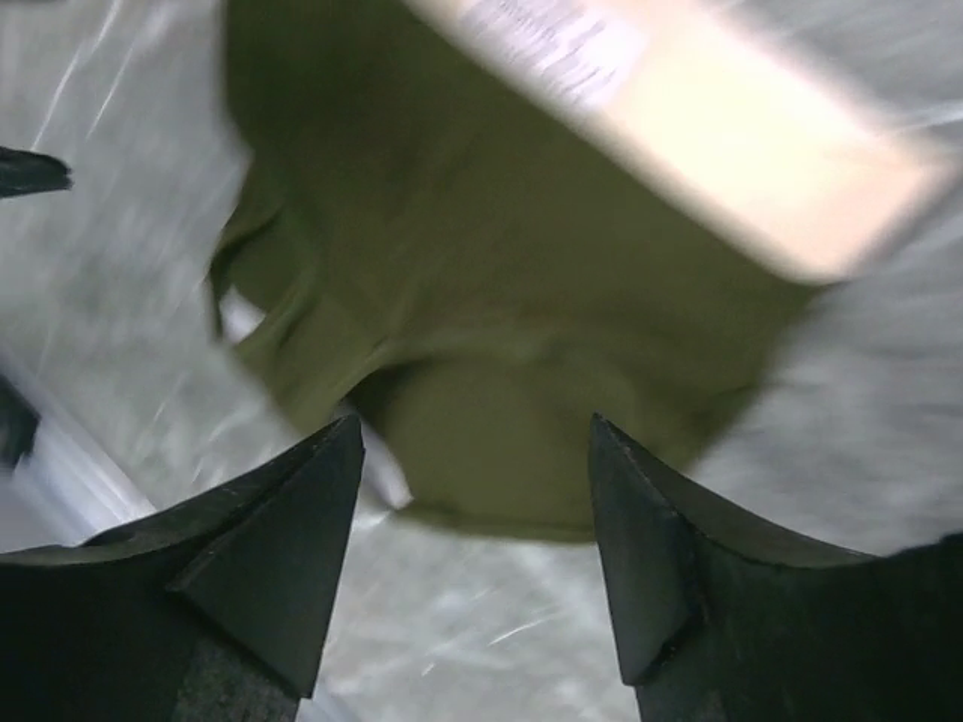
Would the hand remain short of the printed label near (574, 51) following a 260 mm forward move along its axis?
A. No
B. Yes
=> A
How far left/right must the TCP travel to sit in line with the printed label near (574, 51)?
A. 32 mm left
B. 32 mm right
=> B
